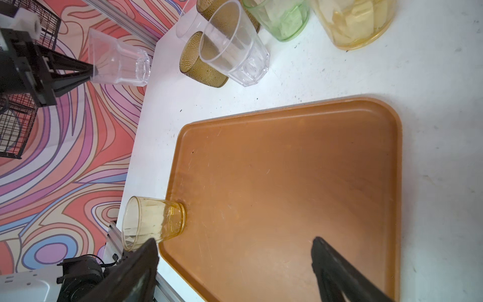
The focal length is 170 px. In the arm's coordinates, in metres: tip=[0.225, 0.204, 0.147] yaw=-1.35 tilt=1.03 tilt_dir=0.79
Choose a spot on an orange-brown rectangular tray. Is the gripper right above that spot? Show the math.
Orange-brown rectangular tray: at (282, 176)
Spot straight below the gripper: (309, 230)
Gap right in the picture: about -0.024 m
Gap up in the picture: about 0.059 m
Picture right, in the arm's axes = (cos(yaw), sin(yaw)) = (cos(-1.35), sin(-1.35)) = (0.219, -0.976)
Picture up, in the arm's axes = (-sin(yaw), cos(yaw)) = (0.976, 0.219)
Move = gap right * picture right + gap up * picture up = -0.024 * (0.219, -0.976) + 0.059 * (0.976, 0.219) = (0.052, 0.036) m
New position = tip + move = (0.225, 0.204) + (0.052, 0.036) = (0.277, 0.240) m
Distance to move = sqrt(0.052^2 + 0.036^2) = 0.063 m
Lined up (within 0.02 m)? 0.063 >= 0.02, so no
